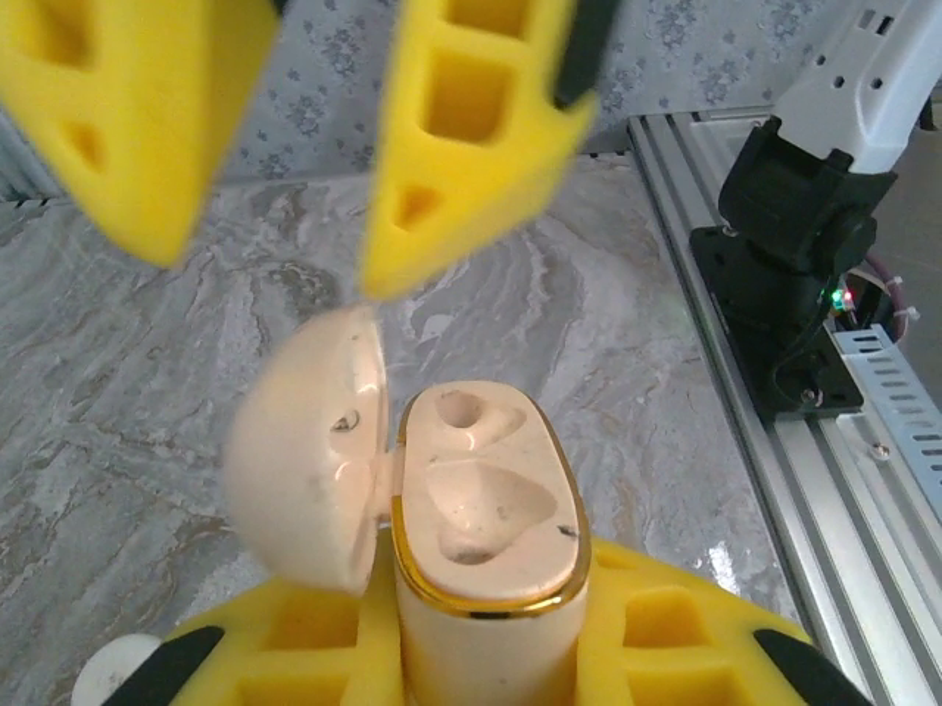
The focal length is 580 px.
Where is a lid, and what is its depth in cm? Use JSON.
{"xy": [305, 447], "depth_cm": 5.9}
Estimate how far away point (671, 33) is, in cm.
57.5
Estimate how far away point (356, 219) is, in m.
0.57
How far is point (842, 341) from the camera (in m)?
0.43
